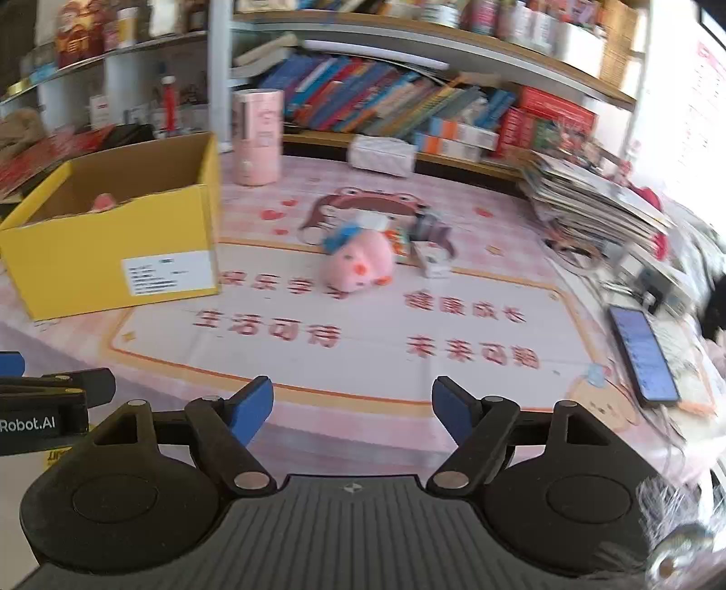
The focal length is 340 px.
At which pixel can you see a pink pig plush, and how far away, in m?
(360,263), 0.320 m

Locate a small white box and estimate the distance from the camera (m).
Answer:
(432, 260), 0.386 m

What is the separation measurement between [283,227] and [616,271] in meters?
0.516

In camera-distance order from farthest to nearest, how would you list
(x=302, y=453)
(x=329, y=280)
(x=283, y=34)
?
(x=283, y=34)
(x=329, y=280)
(x=302, y=453)

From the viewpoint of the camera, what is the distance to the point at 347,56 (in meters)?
0.600

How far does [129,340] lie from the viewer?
26.2 centimetres

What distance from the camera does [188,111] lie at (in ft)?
2.525

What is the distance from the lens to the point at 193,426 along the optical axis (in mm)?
78

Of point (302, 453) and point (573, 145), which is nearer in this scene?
point (302, 453)

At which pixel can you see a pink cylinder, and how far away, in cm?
(255, 135), 47.4 cm

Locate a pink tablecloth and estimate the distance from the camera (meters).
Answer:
(363, 331), 0.305 meters

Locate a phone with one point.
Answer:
(644,358)

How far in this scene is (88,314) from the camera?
0.908 ft

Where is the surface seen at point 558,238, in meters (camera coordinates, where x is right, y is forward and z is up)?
(0.359, 0.500, 0.110)

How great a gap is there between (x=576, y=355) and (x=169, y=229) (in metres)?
0.421

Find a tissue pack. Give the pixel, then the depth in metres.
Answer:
[380,153], 0.588 metres

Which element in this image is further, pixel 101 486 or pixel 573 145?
pixel 573 145

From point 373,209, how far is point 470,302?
0.224 metres

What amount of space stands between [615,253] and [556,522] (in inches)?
24.83

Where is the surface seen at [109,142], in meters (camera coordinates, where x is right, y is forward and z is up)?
(-0.592, 0.604, 0.390)

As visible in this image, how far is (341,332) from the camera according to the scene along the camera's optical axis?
301mm

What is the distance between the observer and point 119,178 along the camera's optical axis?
0.375 m

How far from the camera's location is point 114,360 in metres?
0.244
